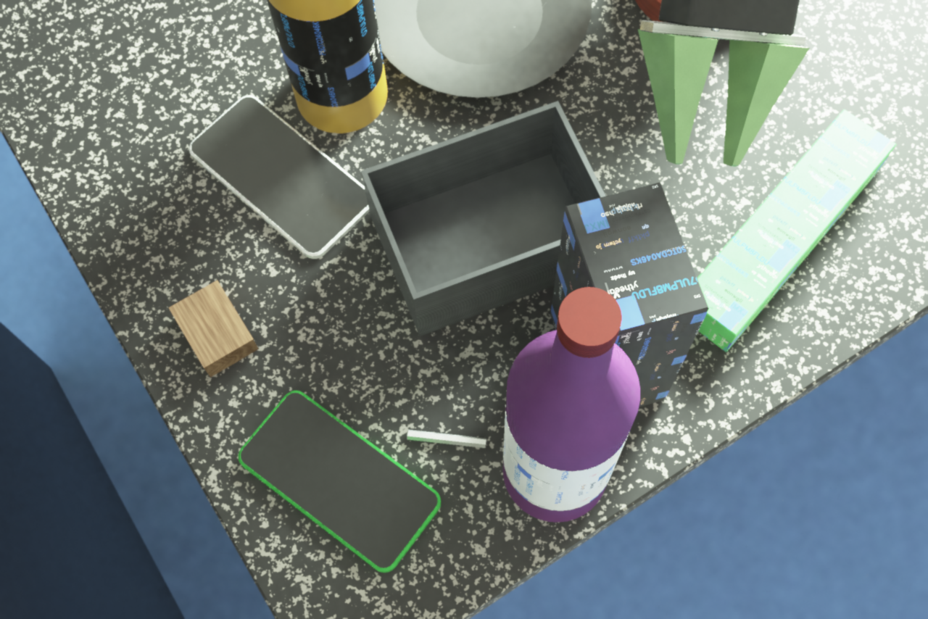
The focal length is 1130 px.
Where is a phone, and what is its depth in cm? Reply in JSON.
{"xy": [340, 480], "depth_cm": 80.6}
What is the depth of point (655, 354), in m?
0.719
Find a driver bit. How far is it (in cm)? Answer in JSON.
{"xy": [446, 438], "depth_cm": 81.8}
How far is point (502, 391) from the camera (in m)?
0.838
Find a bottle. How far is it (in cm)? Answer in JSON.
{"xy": [569, 410], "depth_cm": 60.2}
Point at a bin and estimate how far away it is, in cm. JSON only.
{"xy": [479, 214], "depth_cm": 88.9}
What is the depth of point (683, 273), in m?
0.673
